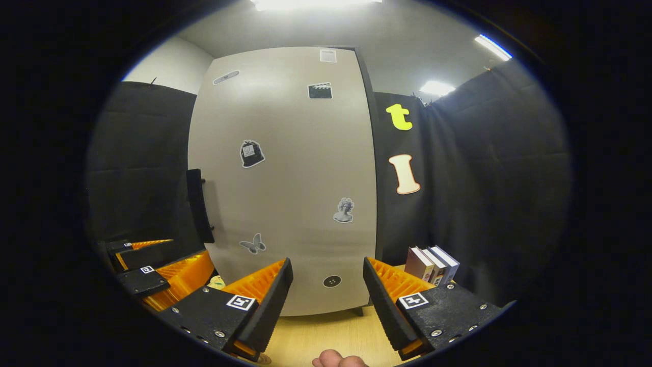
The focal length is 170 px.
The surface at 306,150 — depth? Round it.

Approx. 9 in.

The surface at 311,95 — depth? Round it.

Approx. 9 in.

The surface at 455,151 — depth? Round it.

Approx. 31 in.

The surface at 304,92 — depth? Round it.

Approx. 9 in.

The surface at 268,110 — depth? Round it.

Approx. 9 in.

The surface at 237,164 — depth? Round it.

Approx. 9 in.

